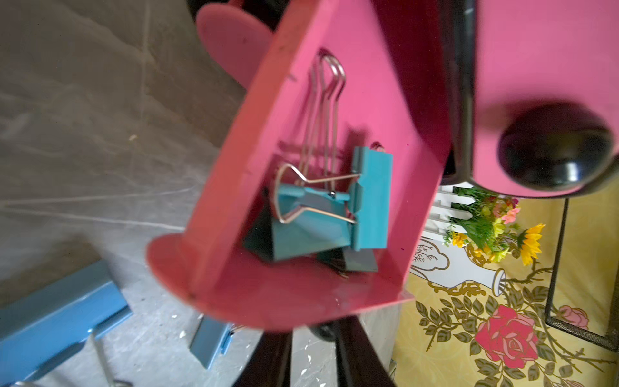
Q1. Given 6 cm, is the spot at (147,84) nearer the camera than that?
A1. no

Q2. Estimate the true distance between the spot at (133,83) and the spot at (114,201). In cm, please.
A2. approx. 5.3 cm

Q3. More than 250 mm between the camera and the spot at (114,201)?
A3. no

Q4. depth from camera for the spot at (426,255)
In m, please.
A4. approx. 0.644 m

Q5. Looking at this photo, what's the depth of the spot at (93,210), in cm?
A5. approx. 9.8 cm

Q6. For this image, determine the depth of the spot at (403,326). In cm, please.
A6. approx. 64.3 cm

